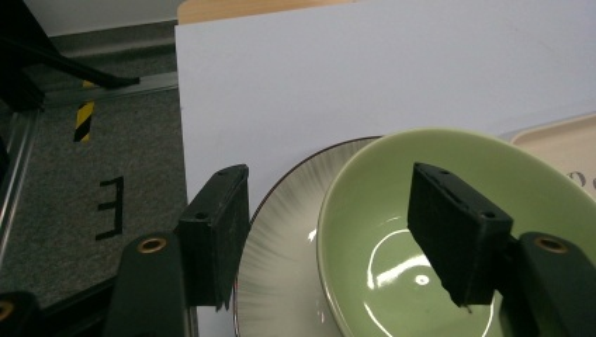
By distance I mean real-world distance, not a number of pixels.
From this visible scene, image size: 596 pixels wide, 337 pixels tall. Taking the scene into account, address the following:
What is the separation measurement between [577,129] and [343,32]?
0.22 metres

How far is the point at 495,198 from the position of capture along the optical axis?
0.16 m

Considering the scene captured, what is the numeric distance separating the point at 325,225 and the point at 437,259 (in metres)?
0.05

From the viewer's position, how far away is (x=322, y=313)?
165 mm

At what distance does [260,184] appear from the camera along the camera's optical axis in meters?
0.21

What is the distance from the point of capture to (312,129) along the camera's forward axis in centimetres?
24.2

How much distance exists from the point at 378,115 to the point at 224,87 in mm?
135

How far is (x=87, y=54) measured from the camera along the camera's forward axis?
3.841ft

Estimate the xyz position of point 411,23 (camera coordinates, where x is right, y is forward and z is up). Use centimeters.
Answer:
(12.2, 32.8, 15.8)

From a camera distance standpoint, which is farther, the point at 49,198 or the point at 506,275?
the point at 49,198

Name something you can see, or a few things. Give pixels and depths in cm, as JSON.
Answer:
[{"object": "bowl", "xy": [384, 200], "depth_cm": 17.4}, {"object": "plate", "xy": [281, 274], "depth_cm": 17.0}]

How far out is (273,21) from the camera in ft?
1.07

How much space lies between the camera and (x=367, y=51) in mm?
299

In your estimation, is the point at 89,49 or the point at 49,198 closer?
the point at 49,198

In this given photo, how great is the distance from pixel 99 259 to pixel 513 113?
0.87 meters

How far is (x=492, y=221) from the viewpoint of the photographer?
0.07 m

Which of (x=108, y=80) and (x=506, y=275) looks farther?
(x=108, y=80)

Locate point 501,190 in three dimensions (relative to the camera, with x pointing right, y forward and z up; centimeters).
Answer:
(10.3, 15.3, -1.1)
